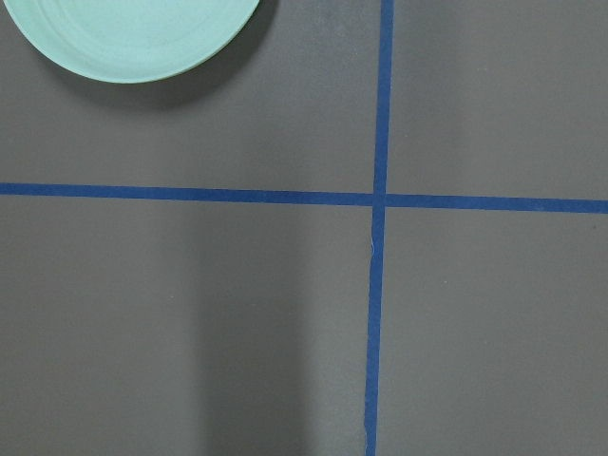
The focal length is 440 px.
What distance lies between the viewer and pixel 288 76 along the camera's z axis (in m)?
0.357

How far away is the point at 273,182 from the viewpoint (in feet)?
1.180

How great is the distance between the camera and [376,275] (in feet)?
1.162

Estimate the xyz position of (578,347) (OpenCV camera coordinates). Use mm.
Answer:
(215, 95, 342)

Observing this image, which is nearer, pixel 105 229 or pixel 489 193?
pixel 489 193

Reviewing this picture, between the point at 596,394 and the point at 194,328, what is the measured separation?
0.325 m

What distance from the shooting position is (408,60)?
0.349 meters

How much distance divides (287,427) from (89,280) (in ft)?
0.680

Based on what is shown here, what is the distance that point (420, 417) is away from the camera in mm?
353

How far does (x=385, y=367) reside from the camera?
1.163 ft

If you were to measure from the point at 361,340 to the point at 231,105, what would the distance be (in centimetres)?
22.0

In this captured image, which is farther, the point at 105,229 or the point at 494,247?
the point at 105,229

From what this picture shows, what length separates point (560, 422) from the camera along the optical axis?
13.55 inches

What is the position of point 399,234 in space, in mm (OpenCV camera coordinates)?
(76, 6, 352)

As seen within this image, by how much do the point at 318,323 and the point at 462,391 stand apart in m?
0.126

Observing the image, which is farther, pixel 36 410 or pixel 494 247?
pixel 36 410

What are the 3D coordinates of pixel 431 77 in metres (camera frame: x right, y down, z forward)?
(0.101, -0.118, 0.348)

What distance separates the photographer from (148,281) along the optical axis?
1.212 ft

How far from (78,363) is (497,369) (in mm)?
348

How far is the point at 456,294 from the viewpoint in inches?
13.75

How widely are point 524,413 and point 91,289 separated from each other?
14.55 inches
